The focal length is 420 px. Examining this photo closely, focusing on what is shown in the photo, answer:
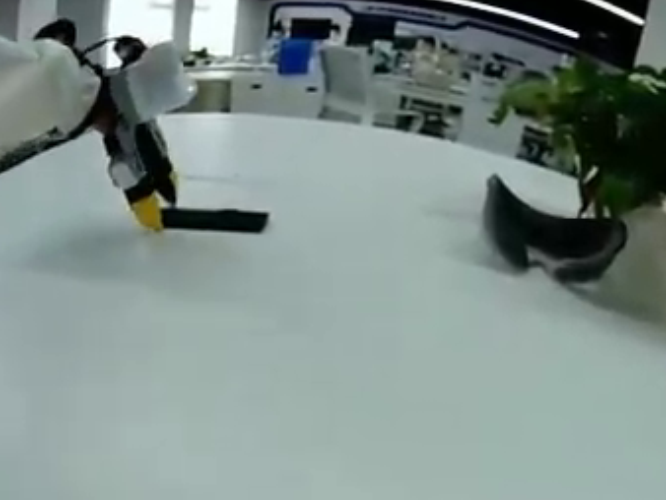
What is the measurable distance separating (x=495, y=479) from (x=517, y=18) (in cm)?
570.0

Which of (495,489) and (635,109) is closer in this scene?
(495,489)

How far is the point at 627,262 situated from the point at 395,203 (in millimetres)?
307

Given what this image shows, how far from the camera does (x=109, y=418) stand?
21.6 centimetres

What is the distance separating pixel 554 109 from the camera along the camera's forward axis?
18.72 inches

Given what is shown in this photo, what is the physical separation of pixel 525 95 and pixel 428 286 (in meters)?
0.334

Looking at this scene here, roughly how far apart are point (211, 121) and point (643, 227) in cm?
101.7

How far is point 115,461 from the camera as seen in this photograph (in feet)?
0.620

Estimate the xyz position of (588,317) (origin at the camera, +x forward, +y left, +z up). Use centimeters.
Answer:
(36.0, -25.7, -5.6)

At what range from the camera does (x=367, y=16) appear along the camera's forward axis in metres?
4.843

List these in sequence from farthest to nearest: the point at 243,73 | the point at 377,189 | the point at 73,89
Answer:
the point at 243,73 > the point at 377,189 > the point at 73,89

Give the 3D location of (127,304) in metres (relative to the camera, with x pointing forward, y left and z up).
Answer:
(0.322, 0.176, -0.036)

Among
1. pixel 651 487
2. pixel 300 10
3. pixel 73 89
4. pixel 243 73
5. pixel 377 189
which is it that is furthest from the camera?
pixel 300 10

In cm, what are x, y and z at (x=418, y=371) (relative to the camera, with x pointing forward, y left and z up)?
(27.3, -5.9, -8.3)

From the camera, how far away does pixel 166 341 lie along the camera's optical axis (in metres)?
0.284

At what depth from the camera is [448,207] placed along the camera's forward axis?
57.6cm

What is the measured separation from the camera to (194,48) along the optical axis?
16.204ft

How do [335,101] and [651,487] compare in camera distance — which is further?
[335,101]

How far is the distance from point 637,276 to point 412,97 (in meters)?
2.610

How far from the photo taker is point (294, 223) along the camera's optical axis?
476 mm

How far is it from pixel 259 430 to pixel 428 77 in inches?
182.96

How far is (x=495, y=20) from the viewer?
4465 mm

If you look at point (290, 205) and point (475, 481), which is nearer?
point (475, 481)
